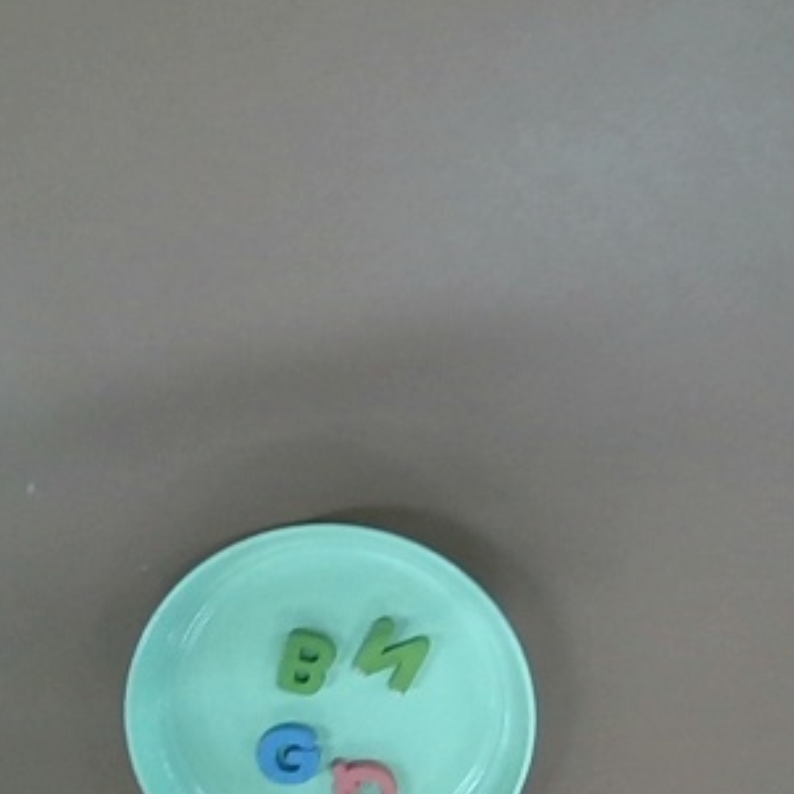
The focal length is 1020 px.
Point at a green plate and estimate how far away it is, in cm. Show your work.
Pixel: (340, 632)
Endpoints: (127, 715), (535, 715)
Span in pixels = 535 - 127 = 408 px
Physical span ≈ 19.7 cm
Depth = focal length × physical span / span in pixels = 1020 × 19.7 / 408 = 49.2 cm
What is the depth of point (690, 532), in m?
0.503
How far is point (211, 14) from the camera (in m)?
0.459
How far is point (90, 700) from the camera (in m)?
0.515
